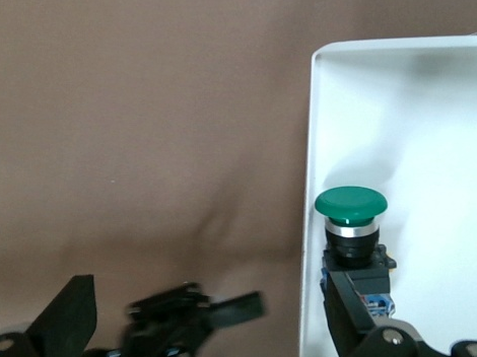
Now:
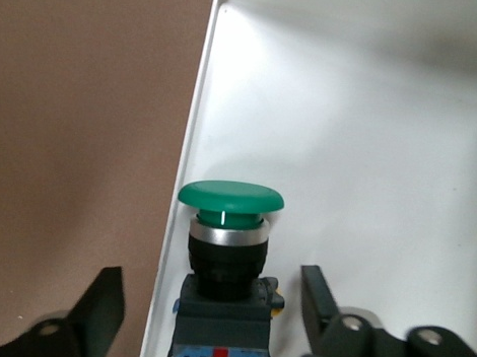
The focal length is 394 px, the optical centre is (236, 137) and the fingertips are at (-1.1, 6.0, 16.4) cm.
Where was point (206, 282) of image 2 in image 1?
[340, 257]
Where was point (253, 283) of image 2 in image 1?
[372, 254]
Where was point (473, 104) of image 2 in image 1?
out of view
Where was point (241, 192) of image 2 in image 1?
[357, 202]
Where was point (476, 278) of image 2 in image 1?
out of view
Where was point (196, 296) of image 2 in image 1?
[335, 266]
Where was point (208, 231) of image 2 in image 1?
[338, 228]
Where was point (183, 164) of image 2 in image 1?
[310, 178]
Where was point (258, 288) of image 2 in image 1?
[375, 255]
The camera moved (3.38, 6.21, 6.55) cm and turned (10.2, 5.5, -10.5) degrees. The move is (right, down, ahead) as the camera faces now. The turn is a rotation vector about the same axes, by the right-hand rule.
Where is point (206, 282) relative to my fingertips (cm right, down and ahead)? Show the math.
In image 1: (340, 257)
Lens distortion: small
With the camera's turn undone = (340, 257) rotated by (-10.2, -5.5, 10.5) degrees = (276, 351)
Disparity in x = 276 - 206 = 70 px
Pixels from centre = 276 - 236 = 40 px
Depth = (focal length · move right - pixels from centre · move ahead) / disparity = (394 · 3.38 - 40 · 6.55) / 70 = (1331.72 - 262) / 70 = 1069.72 / 70 = 15.3 cm
Right of the camera = (x - centre x) · depth / focal length = (206 - 236) · 15.3 / 394 = -1.2 cm
Down from the camera = (y - centre y) · depth / focal length = (282 - 137) · 15.3 / 394 = 5.6 cm
Offset = (right, down, depth) - fingertips = (-1.2, 5.6, 15.3) - (-1.1, 6.0, 16.4) = (-0.1, -0.4, -1.1) cm
Between the fingers? yes
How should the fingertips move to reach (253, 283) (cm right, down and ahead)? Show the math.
In image 1: (372, 254)
Lens distortion: small
With the camera's turn undone = (372, 254) rotated by (-10.2, -5.5, 10.5) degrees = (309, 352)
Disparity in y = 352 - 283 = 69 px
Pixels from centre = 352 - 137 = 215 px
Depth = (focal length · move down - pixels from centre · move ahead) / disparity = (394 · 6.21 - 215 · 6.55) / 69 = (2446.74 - 1408.25) / 69 = 1038.49 / 69 = 15.1 cm
Right of the camera = (x - centre x) · depth / focal length = (253 - 236) · 15.1 / 394 = 0.7 cm
Down from the camera = (y - centre y) · depth / focal length = (283 - 137) · 15.1 / 394 = 5.6 cm
Offset = (right, down, depth) - fingertips = (0.7, 5.6, 15.1) - (-1.1, 6.0, 16.4) = (1.8, -0.4, -1.3) cm
Between the fingers? yes
